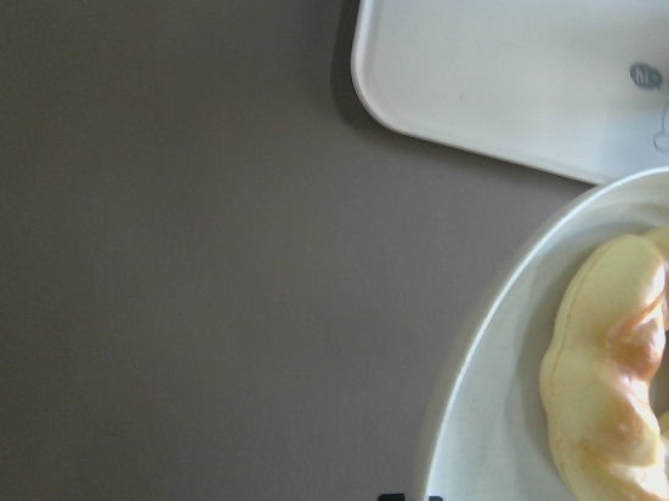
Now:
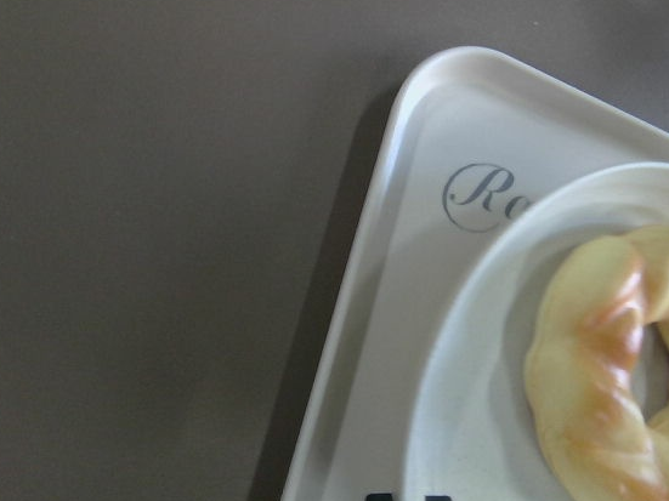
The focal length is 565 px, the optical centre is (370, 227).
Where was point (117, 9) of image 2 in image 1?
out of view
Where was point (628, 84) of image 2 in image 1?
out of view
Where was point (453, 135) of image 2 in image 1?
out of view
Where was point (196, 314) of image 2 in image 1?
out of view
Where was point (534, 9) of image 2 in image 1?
out of view
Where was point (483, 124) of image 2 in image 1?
out of view
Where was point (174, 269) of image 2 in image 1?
out of view
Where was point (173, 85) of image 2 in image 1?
out of view
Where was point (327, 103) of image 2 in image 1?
out of view
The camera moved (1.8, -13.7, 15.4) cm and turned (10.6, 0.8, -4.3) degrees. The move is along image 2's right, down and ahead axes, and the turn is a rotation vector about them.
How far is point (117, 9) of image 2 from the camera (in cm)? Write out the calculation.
Match in image 1: out of view, so can't triangulate
Depth ≈ 17.9 cm
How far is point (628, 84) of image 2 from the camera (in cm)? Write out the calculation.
Match in image 1: out of view, so can't triangulate
Depth ≈ 24.9 cm
